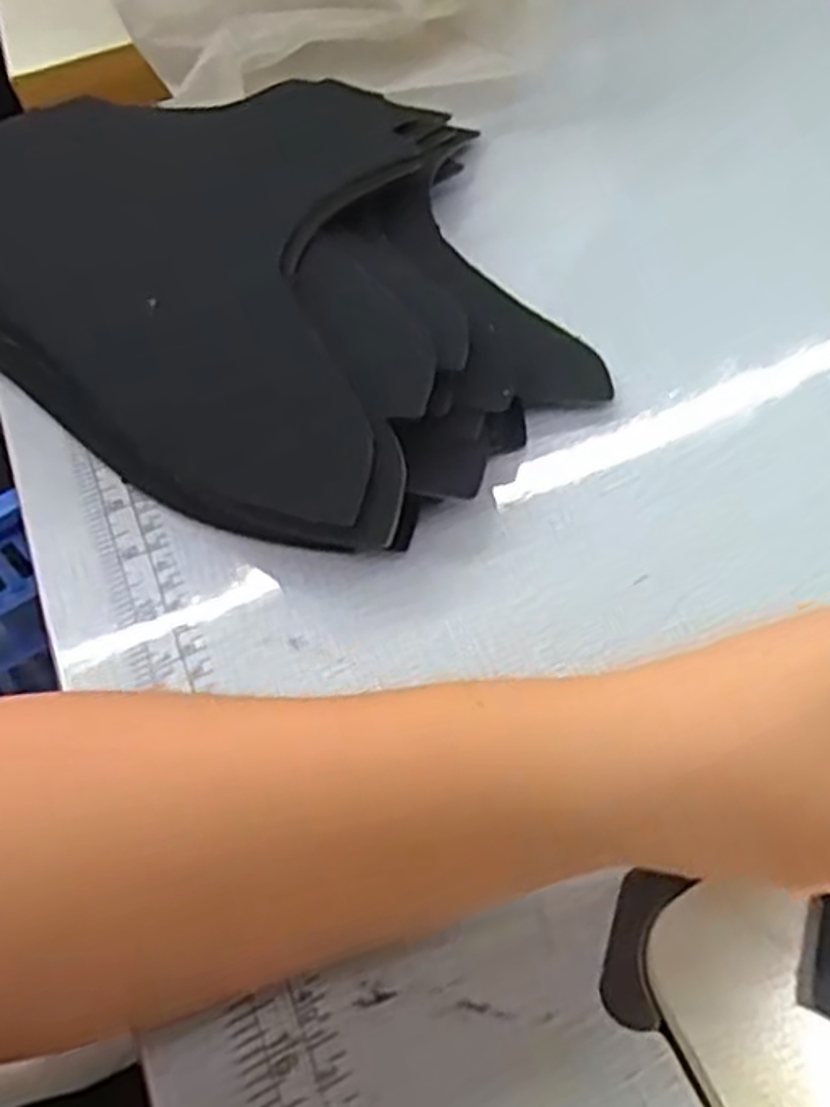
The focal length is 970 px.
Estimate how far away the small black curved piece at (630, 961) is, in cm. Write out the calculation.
Opposite edges: (658, 874), (624, 1029)
Physical span ≈ 4.4 cm
Span in pixels = √((658 - 624)² + (1029 - 874)²) = 159 px
Distance = focal length × physical span / span in pixels = 970 × 4.4 / 159 = 26.8 cm
